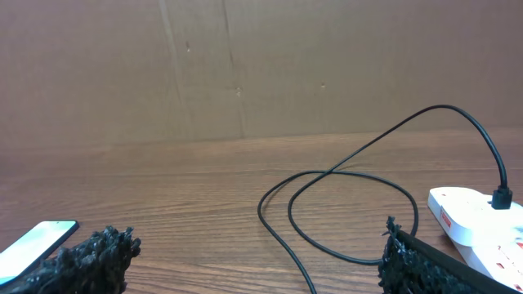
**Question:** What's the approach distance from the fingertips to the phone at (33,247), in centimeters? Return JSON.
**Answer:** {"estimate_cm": 21.0}

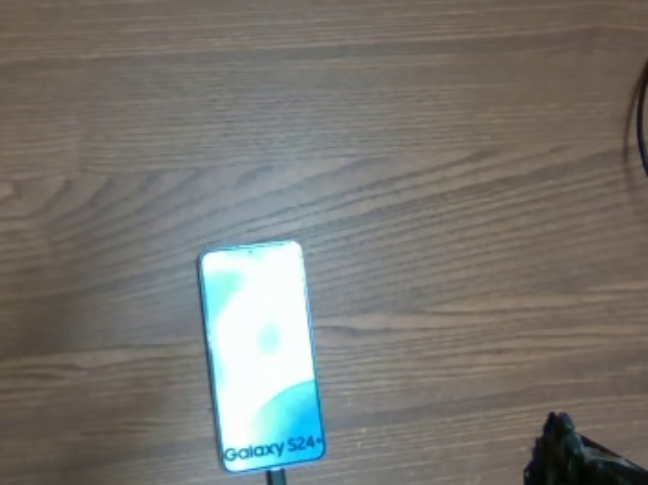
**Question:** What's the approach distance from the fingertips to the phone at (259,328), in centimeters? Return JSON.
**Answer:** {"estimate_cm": 28.7}

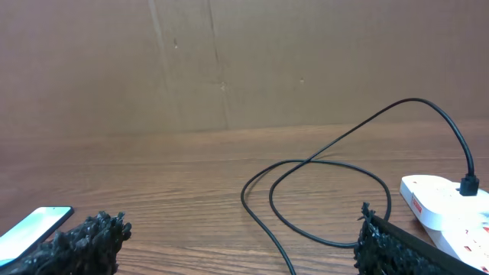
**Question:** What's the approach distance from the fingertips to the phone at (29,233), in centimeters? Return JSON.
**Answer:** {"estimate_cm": 20.7}

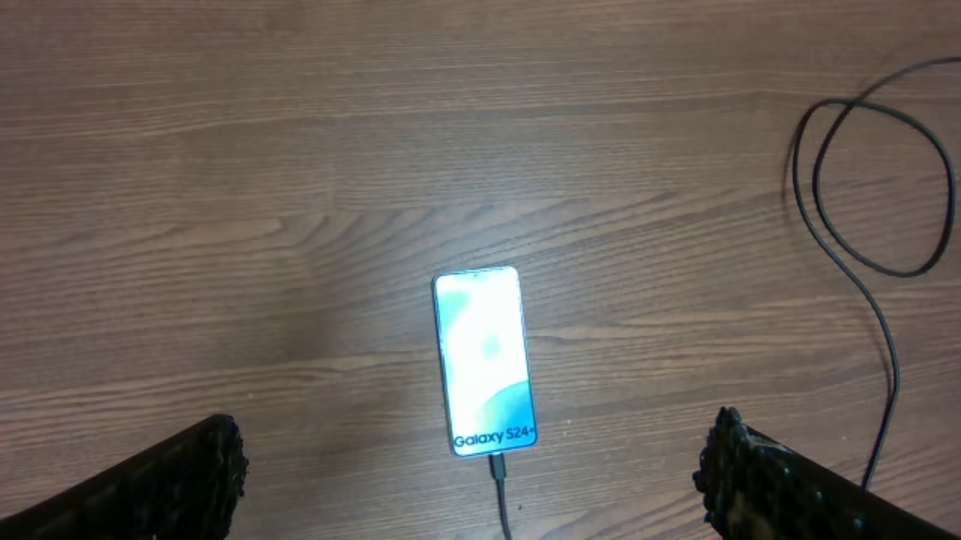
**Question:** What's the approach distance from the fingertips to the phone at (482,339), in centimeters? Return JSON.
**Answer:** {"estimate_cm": 28.6}

